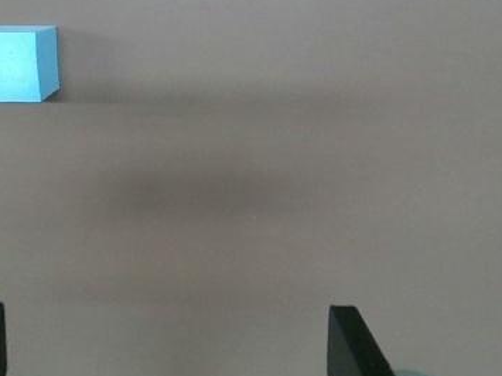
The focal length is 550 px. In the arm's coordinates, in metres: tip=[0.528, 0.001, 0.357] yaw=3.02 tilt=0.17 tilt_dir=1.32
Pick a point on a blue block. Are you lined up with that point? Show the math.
Blue block: at (12, 60)
Spot straight below the gripper: (201, 76)
Error right in the picture ≈ -0.157 m
Error up in the picture ≈ 0.027 m
Picture right, in the arm's axes = (cos(yaw), sin(yaw)) = (cos(3.02), sin(3.02)) = (-0.993, 0.121)
Picture up, in the arm's axes = (-sin(yaw), cos(yaw)) = (-0.121, -0.993)
Move = error right × picture right + error up × picture up = -0.157 × (-0.993, 0.121) + 0.027 × (-0.121, -0.993) = (0.153, -0.046) m
New position = tip + move = (0.528, 0.001) + (0.153, -0.046) = (0.681, -0.045) m
Distance to move = √(0.153² + (-0.046)²) = 0.160 m
Lined up (within 0.02 m)? 0.160 ≥ 0.02, so no
